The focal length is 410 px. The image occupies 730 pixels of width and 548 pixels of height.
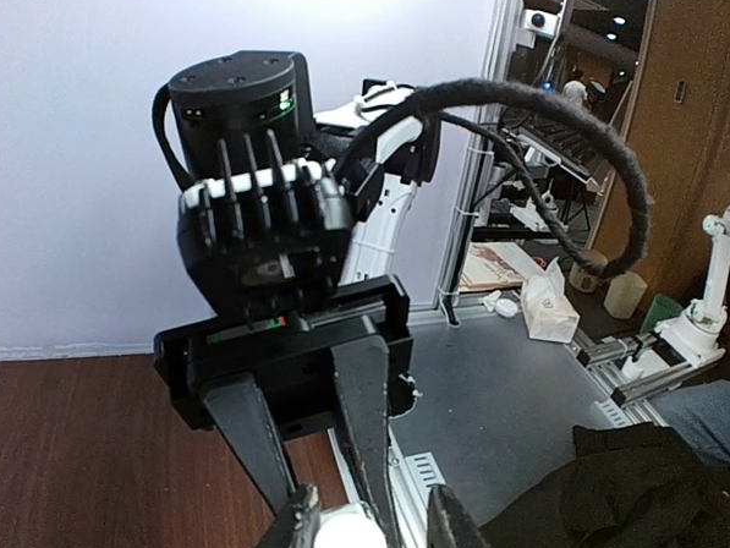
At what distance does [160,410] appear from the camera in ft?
1.743

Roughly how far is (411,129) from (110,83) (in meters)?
0.422

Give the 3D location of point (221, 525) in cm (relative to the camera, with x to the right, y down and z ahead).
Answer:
(-16.8, 29.1, 39.8)

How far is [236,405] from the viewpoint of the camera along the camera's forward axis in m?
0.127

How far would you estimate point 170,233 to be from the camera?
594 millimetres

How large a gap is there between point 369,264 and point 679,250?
2.485 metres

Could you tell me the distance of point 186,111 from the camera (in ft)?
0.478

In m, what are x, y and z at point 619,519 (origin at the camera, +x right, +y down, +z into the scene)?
(0.313, 0.299, 0.376)

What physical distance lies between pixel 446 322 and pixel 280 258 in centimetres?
73.2

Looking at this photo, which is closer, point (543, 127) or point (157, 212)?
point (157, 212)

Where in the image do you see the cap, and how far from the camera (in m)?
[350, 544], 0.075 m

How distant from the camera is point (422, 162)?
1.536ft

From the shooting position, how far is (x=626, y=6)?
9.350 feet

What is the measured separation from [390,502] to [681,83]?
2.839 meters

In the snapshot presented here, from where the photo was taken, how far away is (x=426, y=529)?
420 mm

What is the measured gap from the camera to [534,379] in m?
0.665

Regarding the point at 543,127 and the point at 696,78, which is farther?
the point at 696,78

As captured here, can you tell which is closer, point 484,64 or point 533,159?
point 484,64
